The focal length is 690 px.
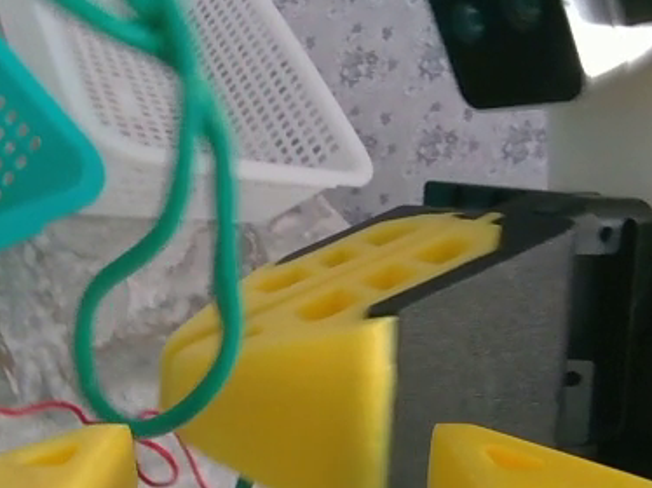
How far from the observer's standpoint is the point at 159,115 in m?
0.595

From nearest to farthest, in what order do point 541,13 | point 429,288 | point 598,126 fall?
point 429,288
point 541,13
point 598,126

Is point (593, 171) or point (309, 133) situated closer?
point (593, 171)

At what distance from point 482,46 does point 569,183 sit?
39 mm

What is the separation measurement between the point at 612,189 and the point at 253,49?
0.533 metres

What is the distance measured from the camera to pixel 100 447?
81mm

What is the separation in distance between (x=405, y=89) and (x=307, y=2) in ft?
0.463

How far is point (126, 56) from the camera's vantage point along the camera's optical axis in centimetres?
61.8

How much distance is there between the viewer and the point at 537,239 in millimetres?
114

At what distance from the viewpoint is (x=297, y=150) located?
23.32 inches

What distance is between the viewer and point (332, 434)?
0.104 m

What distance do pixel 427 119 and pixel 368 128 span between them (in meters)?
0.065

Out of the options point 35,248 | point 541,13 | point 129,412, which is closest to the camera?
point 541,13

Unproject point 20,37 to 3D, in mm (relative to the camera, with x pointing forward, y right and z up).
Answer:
(430, -202, 136)

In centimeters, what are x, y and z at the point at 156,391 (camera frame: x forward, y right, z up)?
(42.1, -10.5, -9.1)

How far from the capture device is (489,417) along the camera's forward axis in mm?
112

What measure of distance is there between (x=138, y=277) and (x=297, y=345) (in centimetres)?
38.5

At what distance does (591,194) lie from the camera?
0.497 feet

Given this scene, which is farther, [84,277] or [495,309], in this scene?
[84,277]

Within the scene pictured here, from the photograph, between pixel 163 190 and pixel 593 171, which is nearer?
pixel 593 171

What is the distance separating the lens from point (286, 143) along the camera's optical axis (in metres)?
0.600

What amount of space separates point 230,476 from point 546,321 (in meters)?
0.342

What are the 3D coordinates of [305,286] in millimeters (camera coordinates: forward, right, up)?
(124, -4, -8)
